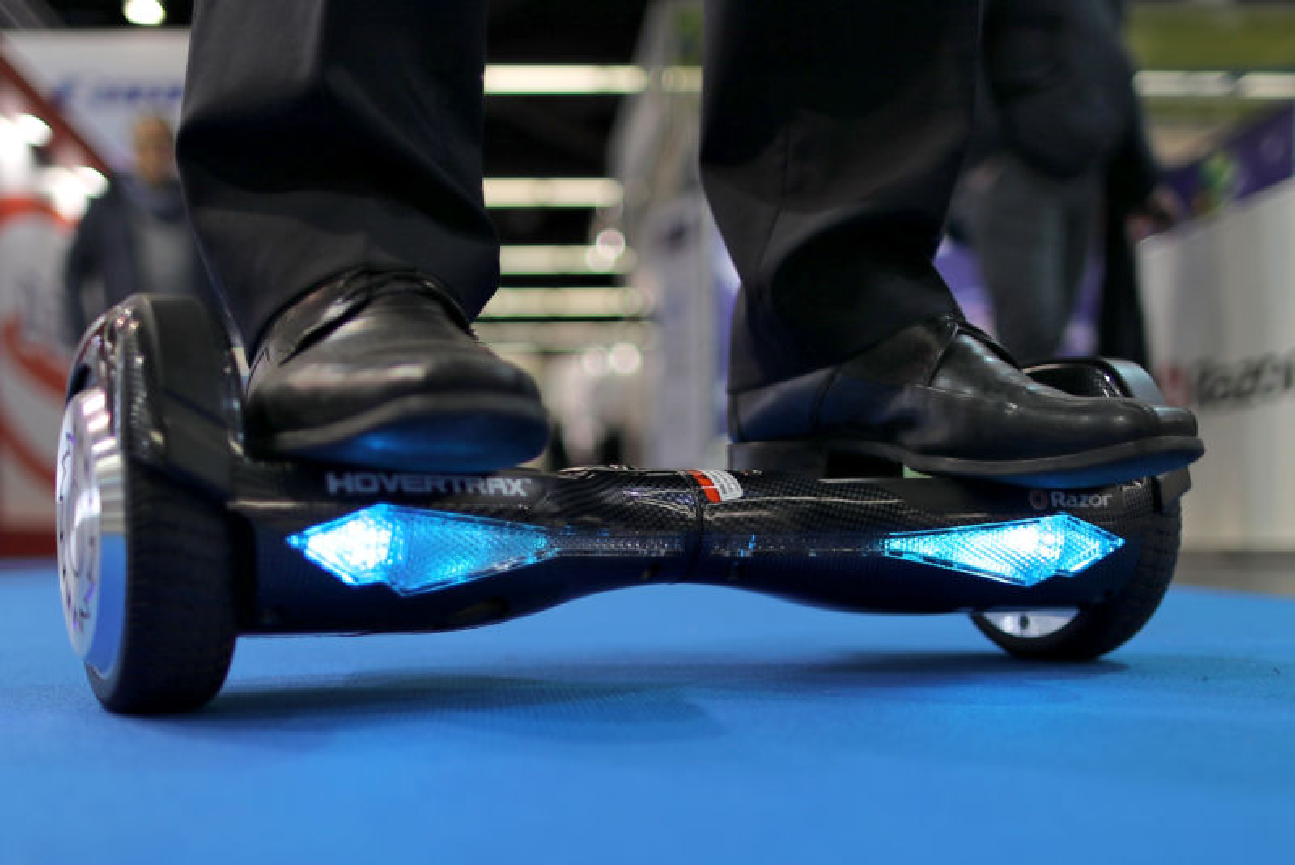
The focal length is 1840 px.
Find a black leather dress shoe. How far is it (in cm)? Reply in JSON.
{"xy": [955, 418], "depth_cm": 100.0}
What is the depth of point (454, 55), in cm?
98.7
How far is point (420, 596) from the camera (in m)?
0.905
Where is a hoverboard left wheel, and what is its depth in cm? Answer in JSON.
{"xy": [144, 512], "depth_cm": 82.9}
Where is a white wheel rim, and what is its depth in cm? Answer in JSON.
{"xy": [93, 530], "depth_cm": 85.9}
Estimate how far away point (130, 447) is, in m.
0.831
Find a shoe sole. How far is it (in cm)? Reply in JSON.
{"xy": [997, 472], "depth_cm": 99.2}
